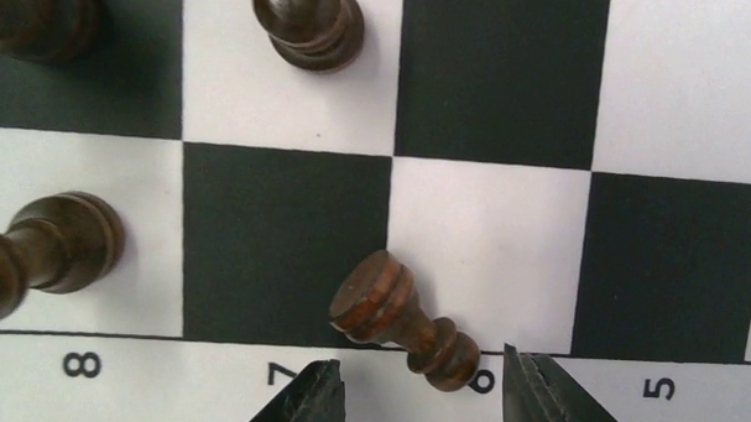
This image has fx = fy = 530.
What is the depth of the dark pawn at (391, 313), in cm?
9.4
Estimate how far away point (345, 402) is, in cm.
10.3
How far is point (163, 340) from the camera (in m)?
0.099
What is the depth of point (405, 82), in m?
0.095
